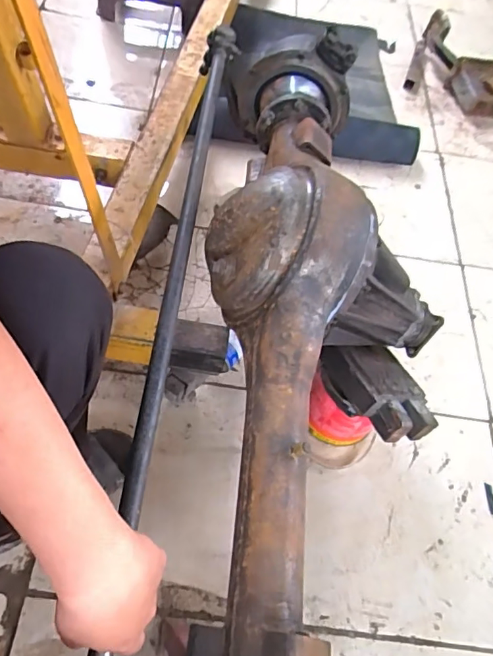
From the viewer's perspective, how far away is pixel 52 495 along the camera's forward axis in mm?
308

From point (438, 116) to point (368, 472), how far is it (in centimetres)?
97.3

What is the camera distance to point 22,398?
322mm

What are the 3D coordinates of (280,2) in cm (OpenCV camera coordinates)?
(9.3, -99.1, 160.9)

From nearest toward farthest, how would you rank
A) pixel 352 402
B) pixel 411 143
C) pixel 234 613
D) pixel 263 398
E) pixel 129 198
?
1. pixel 234 613
2. pixel 263 398
3. pixel 352 402
4. pixel 129 198
5. pixel 411 143

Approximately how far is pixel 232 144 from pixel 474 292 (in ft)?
2.190

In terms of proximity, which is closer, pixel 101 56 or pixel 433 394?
pixel 433 394

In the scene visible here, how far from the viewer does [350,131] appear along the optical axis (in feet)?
4.078

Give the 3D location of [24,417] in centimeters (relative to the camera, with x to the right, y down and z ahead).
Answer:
(-15.2, 6.1, 31.5)

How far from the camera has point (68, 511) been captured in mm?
310

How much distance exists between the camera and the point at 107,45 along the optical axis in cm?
143.6

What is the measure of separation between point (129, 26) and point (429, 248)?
1139mm

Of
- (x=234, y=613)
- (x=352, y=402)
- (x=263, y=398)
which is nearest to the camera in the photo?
(x=234, y=613)

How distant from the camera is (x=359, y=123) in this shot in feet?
4.075

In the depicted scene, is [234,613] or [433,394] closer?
[234,613]

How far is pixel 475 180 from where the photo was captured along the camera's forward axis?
1.278 meters

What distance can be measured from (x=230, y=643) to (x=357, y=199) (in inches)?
20.74

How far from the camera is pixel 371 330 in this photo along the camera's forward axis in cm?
74.4

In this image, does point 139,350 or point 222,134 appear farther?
point 222,134

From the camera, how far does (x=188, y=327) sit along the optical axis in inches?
31.77

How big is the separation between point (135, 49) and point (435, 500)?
149.2 centimetres

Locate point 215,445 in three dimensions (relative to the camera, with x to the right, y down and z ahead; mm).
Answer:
(-58, 218, 870)

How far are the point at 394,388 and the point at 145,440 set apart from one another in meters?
0.410
